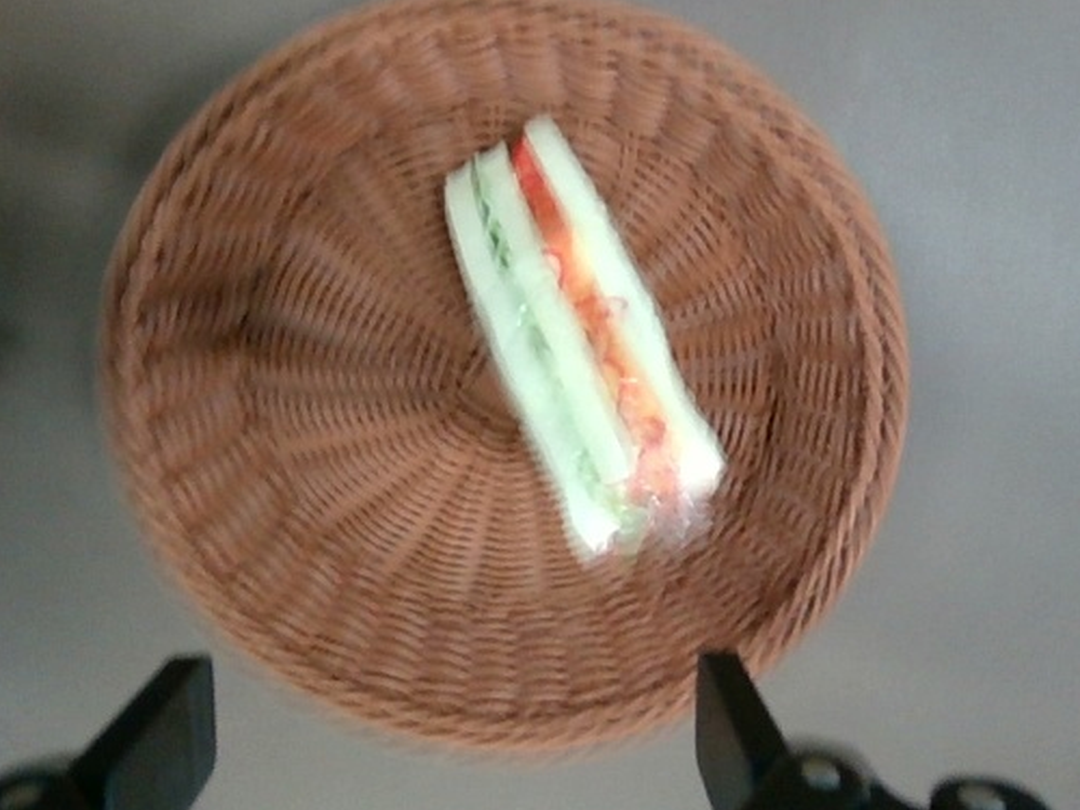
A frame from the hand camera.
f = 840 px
Estimate the basket at (335,487)'s real width, not how big it looks in the image. Give it in cm. Round it.
29

what depth is the basket at (335,487) at
Give it in cm. Round it.
35

